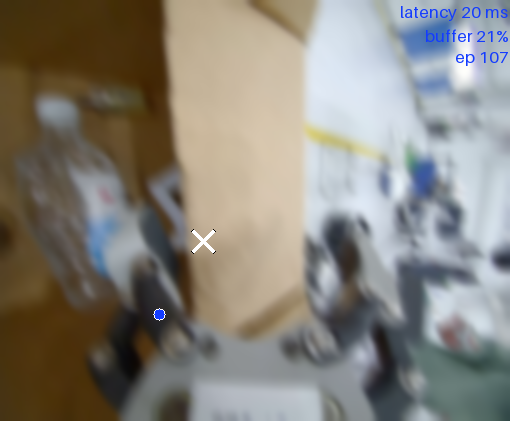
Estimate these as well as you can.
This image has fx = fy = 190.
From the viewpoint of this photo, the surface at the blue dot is 6.9 cm away.
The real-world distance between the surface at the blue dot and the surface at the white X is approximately 4.9 cm.
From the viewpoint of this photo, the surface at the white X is 11.2 cm away.
